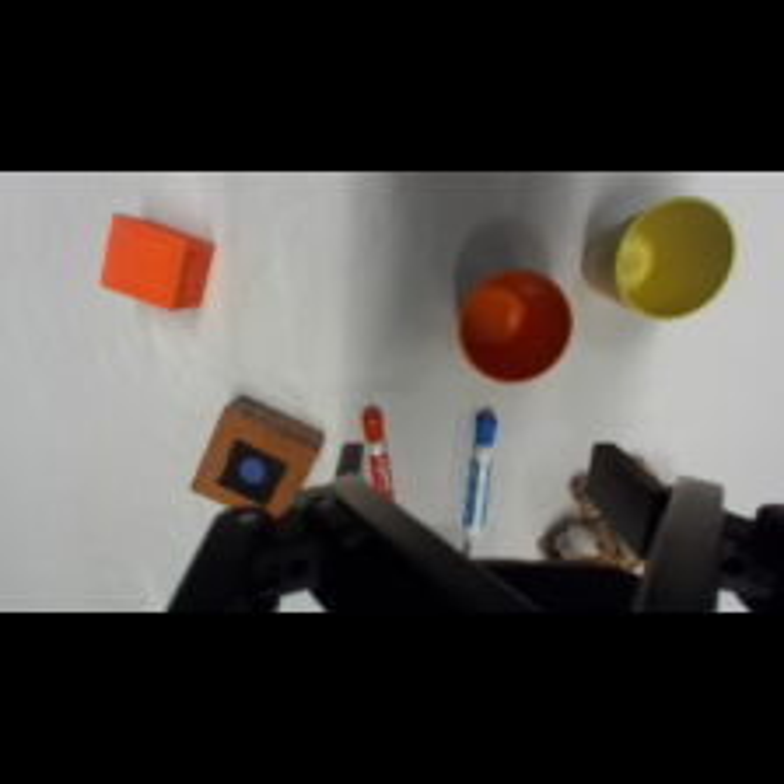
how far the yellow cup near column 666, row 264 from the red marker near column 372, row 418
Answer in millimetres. 274
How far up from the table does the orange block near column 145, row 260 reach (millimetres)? 51
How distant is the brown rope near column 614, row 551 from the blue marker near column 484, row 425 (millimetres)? 169
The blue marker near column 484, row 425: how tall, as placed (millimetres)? 18
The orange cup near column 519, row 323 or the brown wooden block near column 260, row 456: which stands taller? orange cup
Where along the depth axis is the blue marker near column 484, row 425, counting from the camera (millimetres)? 385
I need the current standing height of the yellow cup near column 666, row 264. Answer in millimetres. 82
